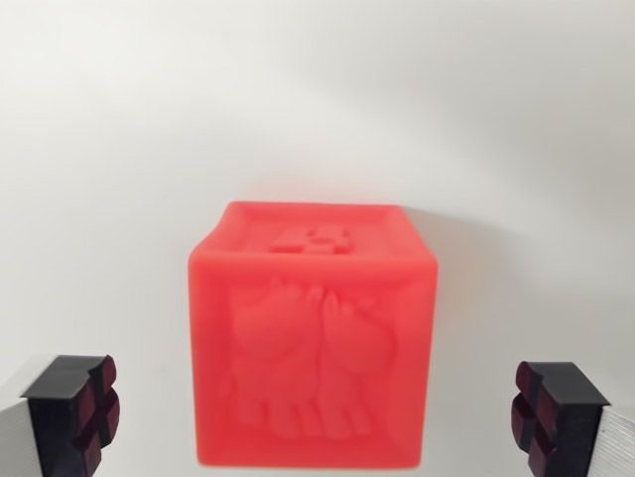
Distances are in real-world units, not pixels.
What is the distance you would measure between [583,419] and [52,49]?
0.157 meters

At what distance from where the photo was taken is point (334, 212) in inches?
5.87

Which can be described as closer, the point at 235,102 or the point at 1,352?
the point at 235,102

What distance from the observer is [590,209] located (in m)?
0.155

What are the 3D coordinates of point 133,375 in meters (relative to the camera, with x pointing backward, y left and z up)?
(-0.170, 0.065, -0.045)

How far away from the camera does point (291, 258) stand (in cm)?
10.7

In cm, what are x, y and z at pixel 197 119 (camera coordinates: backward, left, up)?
(-14.6, 3.7, 3.5)

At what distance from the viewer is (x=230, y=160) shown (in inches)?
5.89

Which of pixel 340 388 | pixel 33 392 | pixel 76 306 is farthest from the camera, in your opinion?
pixel 76 306

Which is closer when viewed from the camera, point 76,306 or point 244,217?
point 244,217

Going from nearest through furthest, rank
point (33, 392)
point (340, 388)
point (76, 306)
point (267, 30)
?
point (33, 392), point (340, 388), point (267, 30), point (76, 306)

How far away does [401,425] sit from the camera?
0.117m

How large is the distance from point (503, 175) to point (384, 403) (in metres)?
0.078

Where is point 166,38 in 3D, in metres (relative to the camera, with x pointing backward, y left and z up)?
(-0.140, 0.044, 0.056)

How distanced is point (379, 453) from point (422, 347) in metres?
0.028

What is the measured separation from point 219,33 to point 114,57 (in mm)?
30

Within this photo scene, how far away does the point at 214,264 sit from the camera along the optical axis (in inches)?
4.16

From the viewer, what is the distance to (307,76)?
143 mm

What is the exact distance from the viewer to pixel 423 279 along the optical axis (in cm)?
10.9

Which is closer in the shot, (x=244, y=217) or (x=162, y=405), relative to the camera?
(x=244, y=217)

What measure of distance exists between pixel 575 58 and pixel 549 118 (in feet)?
0.057

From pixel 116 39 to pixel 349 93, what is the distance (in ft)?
0.217

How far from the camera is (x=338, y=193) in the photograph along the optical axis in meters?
0.153
